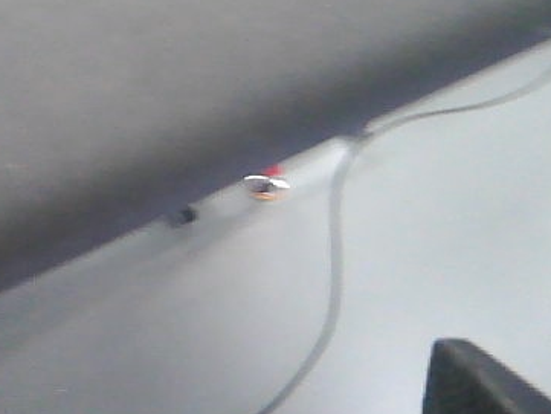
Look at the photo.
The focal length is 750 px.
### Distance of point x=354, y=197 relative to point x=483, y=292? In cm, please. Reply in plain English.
The estimated distance from point x=354, y=197 to point x=483, y=292 is 33.5 cm.

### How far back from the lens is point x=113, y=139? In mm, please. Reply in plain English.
Point x=113, y=139 lies at roughly 503 mm from the camera.

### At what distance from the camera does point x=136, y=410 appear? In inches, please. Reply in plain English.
From the lens, point x=136, y=410 is about 49.4 in away.

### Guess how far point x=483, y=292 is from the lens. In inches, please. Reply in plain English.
Seen from the camera, point x=483, y=292 lies at a depth of 57.7 in.

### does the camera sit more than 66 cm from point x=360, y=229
yes

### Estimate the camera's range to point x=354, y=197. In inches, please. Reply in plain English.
The distance from the camera to point x=354, y=197 is 64.8 in.

